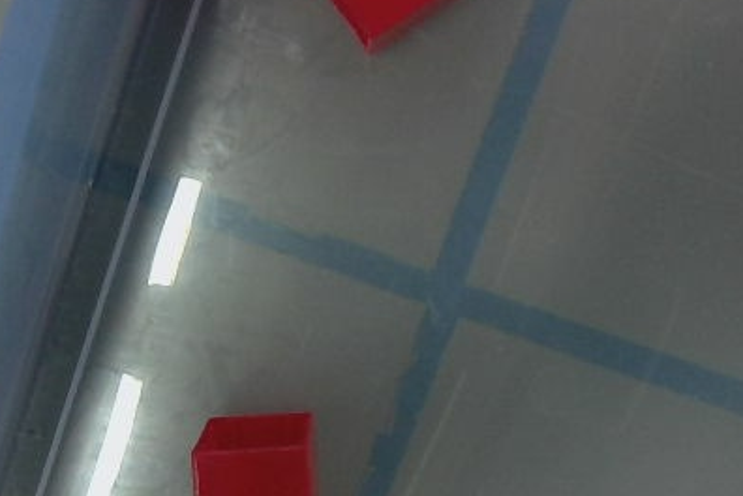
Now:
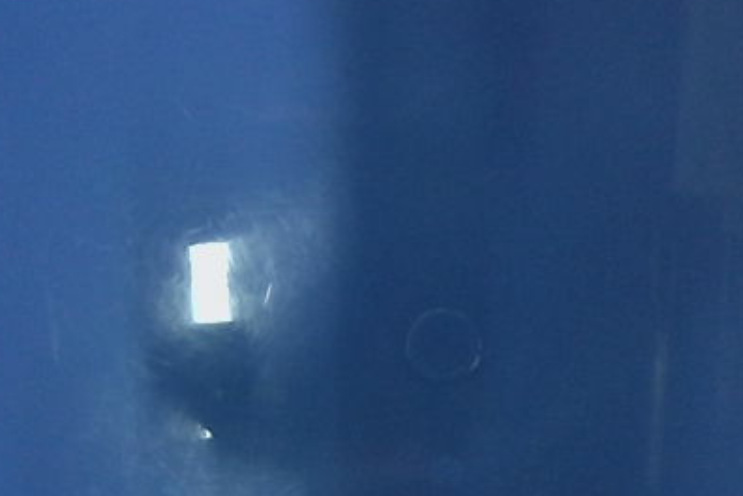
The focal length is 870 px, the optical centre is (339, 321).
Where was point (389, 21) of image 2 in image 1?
out of view
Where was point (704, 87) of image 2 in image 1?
out of view
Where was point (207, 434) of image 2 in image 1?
out of view
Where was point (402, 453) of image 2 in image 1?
out of view
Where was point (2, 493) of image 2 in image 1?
out of view
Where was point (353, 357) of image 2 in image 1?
out of view
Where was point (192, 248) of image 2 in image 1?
out of view
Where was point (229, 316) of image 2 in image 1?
out of view
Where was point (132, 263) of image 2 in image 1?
out of view
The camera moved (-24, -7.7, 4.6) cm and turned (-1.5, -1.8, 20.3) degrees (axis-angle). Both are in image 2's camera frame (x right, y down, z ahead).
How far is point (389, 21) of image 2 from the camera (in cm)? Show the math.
In image 1: out of view, so can't triangulate
Depth ≈ 17.4 cm
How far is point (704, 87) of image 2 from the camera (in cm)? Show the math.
In image 1: out of view, so can't triangulate
Depth ≈ 17.8 cm
